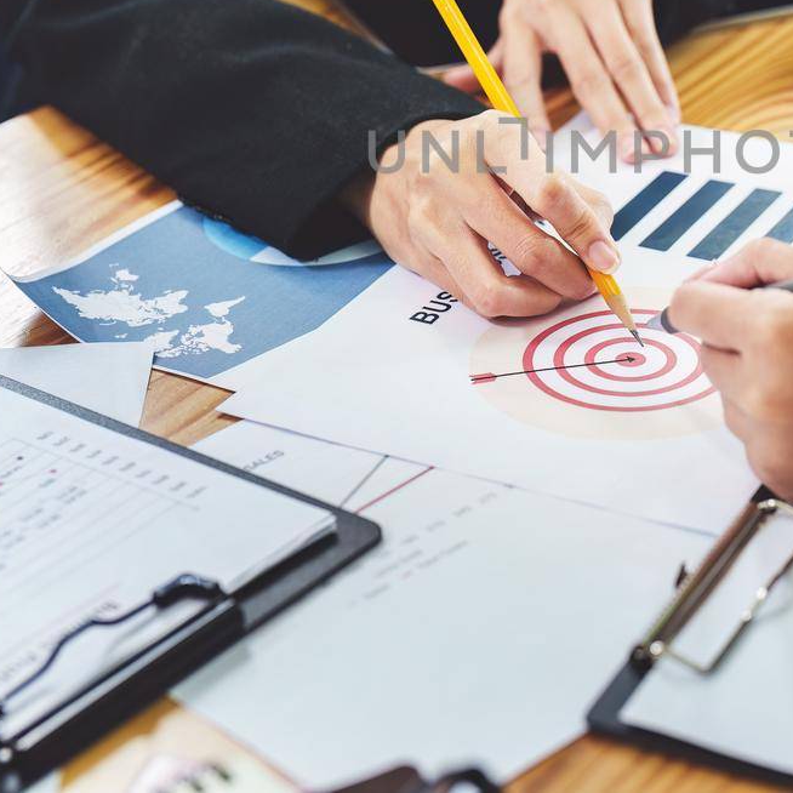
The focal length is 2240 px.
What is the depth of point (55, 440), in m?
0.758
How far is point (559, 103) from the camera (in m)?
1.009
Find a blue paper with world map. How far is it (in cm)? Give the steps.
Pixel: (199, 294)
Edges: (24, 294), (389, 266)
Span in pixels = √((389 − 24)² + (294 − 266)²) = 366 px
Physical span ≈ 14.1 cm
Depth = focal length × physical span / span in pixels = 2240 × 14.1 / 366 = 86.3 cm
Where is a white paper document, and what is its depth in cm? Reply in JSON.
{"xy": [589, 361], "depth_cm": 80.5}
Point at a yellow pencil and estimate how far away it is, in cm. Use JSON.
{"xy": [506, 104], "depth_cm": 90.1}
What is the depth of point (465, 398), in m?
0.788
